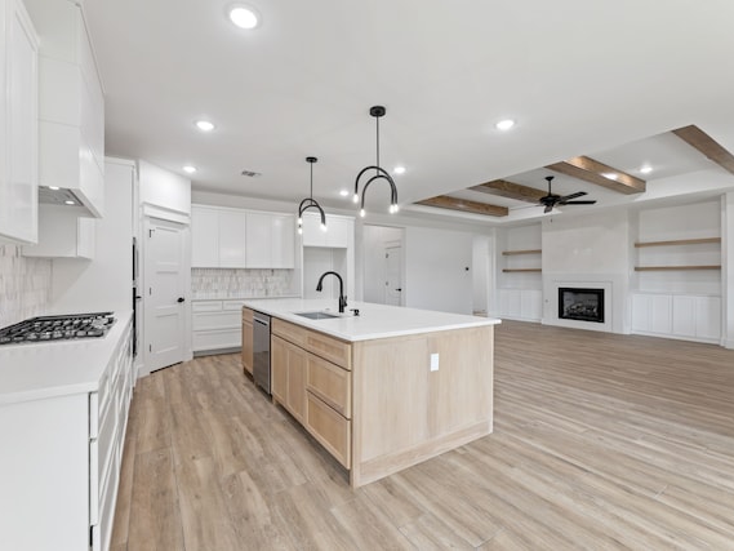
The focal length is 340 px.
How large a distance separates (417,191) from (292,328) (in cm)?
383

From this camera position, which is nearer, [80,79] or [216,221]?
[80,79]

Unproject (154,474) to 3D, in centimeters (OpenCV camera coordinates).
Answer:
(-131, 122, 207)

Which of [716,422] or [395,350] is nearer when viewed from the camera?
[395,350]

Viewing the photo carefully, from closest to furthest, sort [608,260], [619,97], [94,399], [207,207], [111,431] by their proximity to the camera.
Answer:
[94,399] → [111,431] → [619,97] → [207,207] → [608,260]

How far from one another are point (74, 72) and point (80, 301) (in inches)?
88.3

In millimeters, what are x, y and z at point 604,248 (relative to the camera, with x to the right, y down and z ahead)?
(4892, -560, 7300)

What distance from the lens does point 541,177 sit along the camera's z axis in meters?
5.71

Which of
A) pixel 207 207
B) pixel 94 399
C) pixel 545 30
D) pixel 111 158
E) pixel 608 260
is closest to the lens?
pixel 94 399

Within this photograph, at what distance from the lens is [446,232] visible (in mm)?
8469

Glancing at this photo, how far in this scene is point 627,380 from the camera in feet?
13.2

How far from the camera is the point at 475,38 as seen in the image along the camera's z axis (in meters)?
2.04

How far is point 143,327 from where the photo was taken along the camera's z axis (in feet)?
13.1

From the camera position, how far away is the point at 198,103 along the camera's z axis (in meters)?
2.74

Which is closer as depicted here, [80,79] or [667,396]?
[80,79]

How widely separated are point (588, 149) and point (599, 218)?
14.3 ft

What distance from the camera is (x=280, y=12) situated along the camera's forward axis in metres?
1.80

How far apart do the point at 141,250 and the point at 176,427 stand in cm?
223

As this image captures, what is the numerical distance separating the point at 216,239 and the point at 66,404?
4.26 meters

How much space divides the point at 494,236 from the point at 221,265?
7150mm

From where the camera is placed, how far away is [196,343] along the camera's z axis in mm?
4918

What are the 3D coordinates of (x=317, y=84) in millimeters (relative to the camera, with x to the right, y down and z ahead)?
(-361, -1385, 2489)

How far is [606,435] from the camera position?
8.74 feet
